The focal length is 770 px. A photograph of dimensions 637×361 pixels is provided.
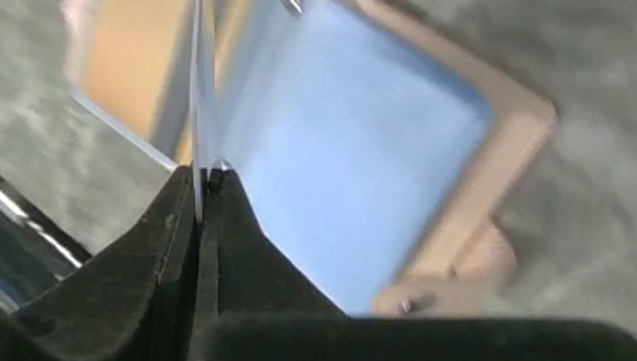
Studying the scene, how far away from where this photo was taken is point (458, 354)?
34 mm

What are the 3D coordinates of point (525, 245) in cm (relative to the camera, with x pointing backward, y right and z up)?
(-22.1, 5.6, -1.7)

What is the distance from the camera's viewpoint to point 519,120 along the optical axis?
0.664 ft

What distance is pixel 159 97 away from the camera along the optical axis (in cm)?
25.8

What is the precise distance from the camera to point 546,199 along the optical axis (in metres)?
0.211

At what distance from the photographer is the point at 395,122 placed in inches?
8.54

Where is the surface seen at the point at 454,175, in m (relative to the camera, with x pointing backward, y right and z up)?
(-0.214, 0.036, 0.002)

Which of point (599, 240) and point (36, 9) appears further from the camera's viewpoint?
point (36, 9)

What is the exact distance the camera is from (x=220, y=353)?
3.3cm

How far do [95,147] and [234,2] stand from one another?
0.112 m

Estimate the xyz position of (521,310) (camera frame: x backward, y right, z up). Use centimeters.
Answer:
(-23.2, 5.7, -3.6)

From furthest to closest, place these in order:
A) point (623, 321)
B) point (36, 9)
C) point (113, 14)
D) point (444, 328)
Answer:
1. point (36, 9)
2. point (113, 14)
3. point (623, 321)
4. point (444, 328)

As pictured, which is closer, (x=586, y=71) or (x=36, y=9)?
(x=586, y=71)

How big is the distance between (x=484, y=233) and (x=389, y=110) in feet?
0.143

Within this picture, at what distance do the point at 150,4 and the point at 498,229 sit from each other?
0.127 m

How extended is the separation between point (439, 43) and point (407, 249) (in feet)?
0.212

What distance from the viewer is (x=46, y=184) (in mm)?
342

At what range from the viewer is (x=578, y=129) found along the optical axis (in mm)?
197

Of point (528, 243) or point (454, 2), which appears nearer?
point (454, 2)

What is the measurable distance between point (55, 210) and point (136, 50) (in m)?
0.125

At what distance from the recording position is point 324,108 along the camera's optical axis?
228 millimetres

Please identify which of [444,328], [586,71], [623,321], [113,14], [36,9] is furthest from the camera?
[36,9]
